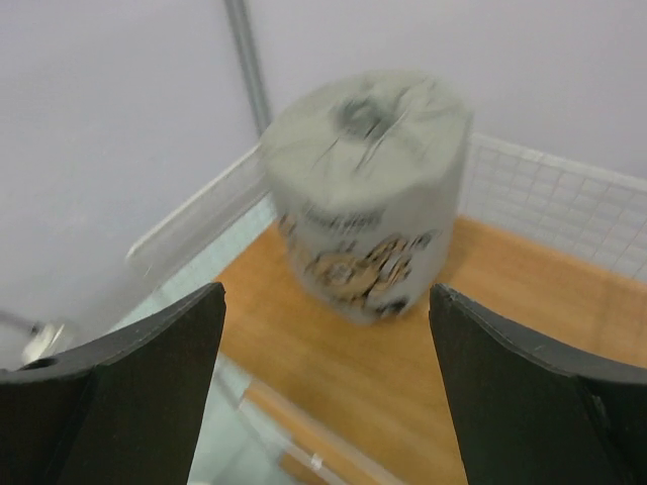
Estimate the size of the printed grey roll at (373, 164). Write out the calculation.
Real span ≈ 13.6 cm
Edges: (351, 78), (411, 305)
Apparent span = sqrt((411 - 351)^2 + (305 - 78)^2) = 235 px
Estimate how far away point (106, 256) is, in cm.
74.6
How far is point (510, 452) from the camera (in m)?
0.08
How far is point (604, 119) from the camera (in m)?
0.48
